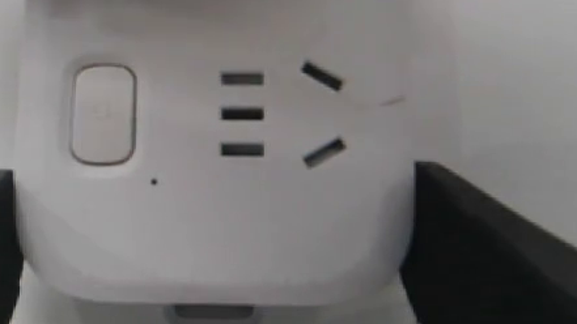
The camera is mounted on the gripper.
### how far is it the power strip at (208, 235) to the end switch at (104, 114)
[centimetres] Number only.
2.7

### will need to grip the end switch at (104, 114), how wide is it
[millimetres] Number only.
11

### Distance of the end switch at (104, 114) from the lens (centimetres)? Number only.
11.2

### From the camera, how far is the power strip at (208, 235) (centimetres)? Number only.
10.7

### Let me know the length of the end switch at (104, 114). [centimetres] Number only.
1.8

